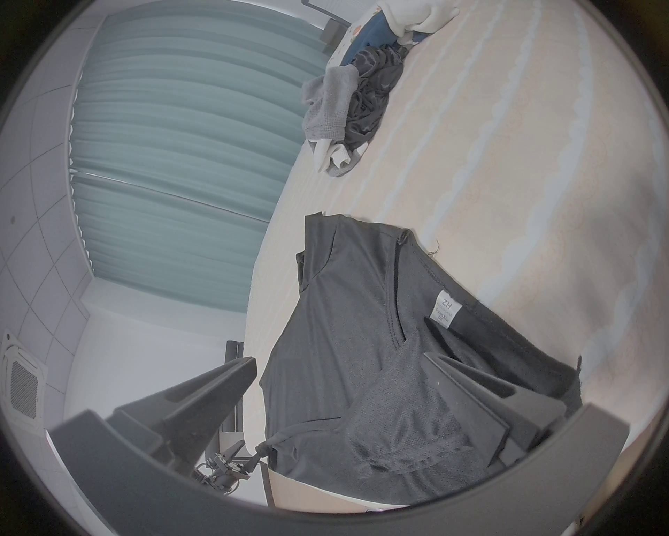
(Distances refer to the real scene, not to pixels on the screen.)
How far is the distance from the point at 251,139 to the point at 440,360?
1695 mm

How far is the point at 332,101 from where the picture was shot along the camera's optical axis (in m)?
0.23

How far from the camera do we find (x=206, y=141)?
1.07 metres

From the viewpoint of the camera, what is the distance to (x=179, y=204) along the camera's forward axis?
134.3 centimetres

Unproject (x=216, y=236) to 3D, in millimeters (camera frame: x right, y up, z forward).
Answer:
(-1241, 329, 1688)

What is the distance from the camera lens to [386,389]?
0.462 feet

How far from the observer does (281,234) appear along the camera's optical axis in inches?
30.65

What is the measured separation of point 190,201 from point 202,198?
0.13 meters

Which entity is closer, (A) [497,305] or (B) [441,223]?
(A) [497,305]

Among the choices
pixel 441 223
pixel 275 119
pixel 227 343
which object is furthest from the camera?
pixel 227 343

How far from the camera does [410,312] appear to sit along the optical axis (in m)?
0.15

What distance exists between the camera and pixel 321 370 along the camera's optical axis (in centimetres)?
24.4

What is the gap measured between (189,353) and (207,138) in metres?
2.40

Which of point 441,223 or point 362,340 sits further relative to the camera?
point 362,340

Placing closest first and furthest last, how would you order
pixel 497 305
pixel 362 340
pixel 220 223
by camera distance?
pixel 497 305
pixel 362 340
pixel 220 223

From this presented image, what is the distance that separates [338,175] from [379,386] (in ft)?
1.16

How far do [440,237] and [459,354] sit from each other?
0.307 ft

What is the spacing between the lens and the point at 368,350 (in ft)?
0.58

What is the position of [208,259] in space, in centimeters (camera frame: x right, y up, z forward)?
(-145.0, 10.3, 183.7)

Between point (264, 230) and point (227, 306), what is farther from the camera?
point (227, 306)

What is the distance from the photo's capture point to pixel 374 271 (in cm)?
19.8

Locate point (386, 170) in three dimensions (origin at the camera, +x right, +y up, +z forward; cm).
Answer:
(7.2, 13.2, 22.3)

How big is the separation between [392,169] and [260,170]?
152.5 cm
